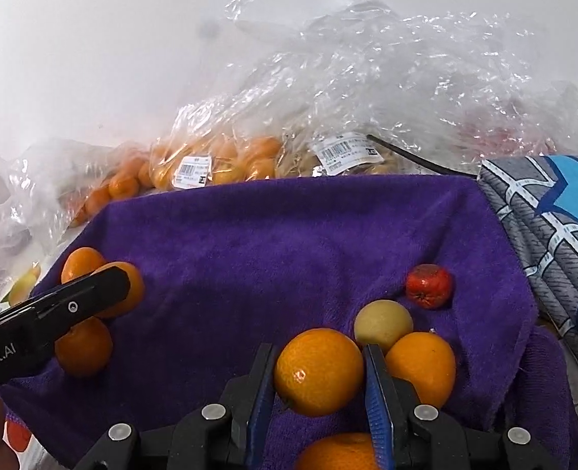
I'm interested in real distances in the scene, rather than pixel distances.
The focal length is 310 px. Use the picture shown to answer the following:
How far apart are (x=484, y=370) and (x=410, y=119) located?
22.6cm

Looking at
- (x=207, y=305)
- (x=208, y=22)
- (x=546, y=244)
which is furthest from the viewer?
(x=208, y=22)

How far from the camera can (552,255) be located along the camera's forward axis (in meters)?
0.120

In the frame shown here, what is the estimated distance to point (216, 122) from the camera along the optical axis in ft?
1.113

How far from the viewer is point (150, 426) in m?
0.129

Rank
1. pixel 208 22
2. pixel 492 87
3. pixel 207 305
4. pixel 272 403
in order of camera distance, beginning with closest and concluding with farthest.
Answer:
1. pixel 272 403
2. pixel 207 305
3. pixel 492 87
4. pixel 208 22

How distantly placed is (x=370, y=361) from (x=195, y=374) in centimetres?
9.9

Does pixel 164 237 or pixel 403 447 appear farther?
pixel 164 237

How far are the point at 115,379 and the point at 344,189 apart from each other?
0.196 m

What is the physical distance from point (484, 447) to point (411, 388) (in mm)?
31

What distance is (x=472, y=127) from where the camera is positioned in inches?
9.99

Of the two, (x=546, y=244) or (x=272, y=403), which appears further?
(x=546, y=244)

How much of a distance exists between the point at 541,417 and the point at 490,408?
0.073 feet

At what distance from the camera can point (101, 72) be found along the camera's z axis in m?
0.375

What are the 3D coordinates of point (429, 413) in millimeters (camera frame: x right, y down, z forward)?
(37, 47, 68)

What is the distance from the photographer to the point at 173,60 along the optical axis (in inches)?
13.93

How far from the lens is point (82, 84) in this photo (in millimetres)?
390

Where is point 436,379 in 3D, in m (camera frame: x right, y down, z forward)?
(0.055, 0.053, 0.099)

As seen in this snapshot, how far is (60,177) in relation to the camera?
28.7cm

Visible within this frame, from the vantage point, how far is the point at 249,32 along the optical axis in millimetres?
316

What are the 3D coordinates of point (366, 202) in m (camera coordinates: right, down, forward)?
(0.053, -0.023, 0.212)

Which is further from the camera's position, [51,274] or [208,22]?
[208,22]
